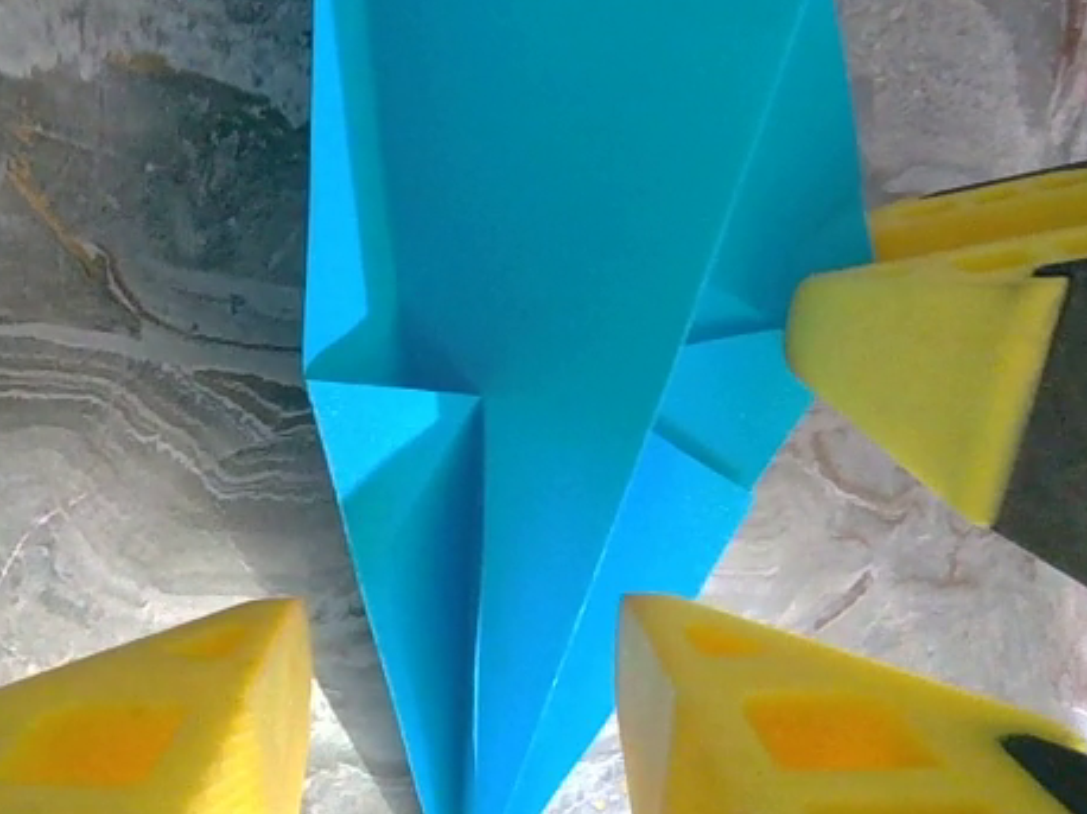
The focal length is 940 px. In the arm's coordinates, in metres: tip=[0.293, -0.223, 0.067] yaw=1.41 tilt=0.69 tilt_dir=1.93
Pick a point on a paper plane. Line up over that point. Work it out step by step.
Paper plane: pixel (585, 148)
Going straight down, the gripper lands at: (247, 499)
Gap right in the image ~ 0.030 m
Gap up in the image ~ 0.050 m
Image right, in the arm's axes = (cos(yaw), sin(yaw)) = (cos(1.41), sin(1.41)) = (0.160, 0.987)
Image up, in the arm's axes = (-sin(yaw), cos(yaw)) = (-0.987, 0.160)
Move = gap right * image right + gap up * image up = 0.030 * (0.160, 0.987) + 0.050 * (-0.987, 0.160) = (-0.045, 0.038) m
Goal = tip + move = (0.293, -0.223) + (-0.045, 0.038) = (0.248, -0.185) m
Distance to move = sqrt((-0.045)**2 + 0.038**2) = 0.059 m
Lined up to begin with (within 0.02 m)? 0.059 >= 0.02, so no
